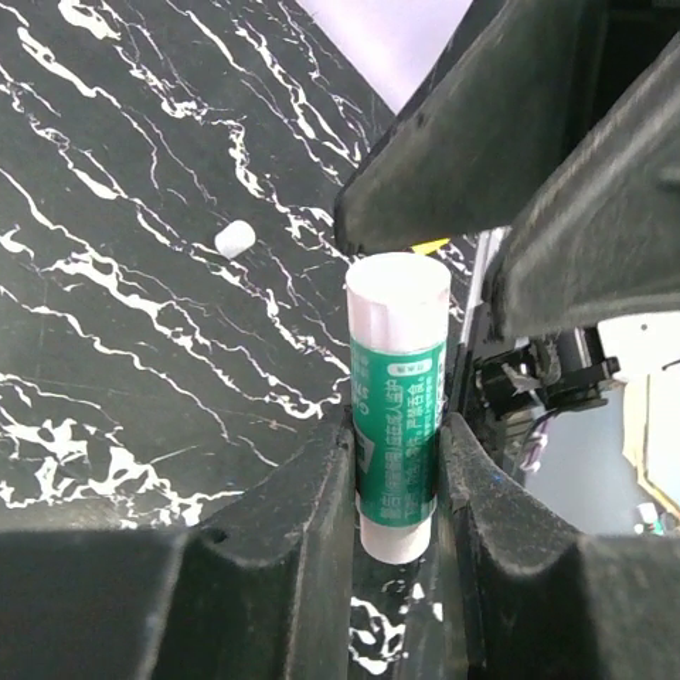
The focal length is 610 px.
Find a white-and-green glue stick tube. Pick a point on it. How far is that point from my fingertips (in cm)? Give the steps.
Where the fingertips would meet: pixel (397, 419), depth ≈ 14.9 cm
White-and-green glue stick tube: pixel (398, 282), depth ≈ 11.3 cm
Ahead = object depth − fingertip depth = 11.3 − 14.9 = -3.6 cm
Right of the fingertips ≈ 0.1 cm
Down from the fingertips ≈ -2.9 cm
Distance = √(ahead² + right² + down²) = √((-3.6)² + 0.1² + (-2.9)²) = 4.6 cm
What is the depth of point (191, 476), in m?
0.363
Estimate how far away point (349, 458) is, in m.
0.112
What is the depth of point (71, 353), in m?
0.333
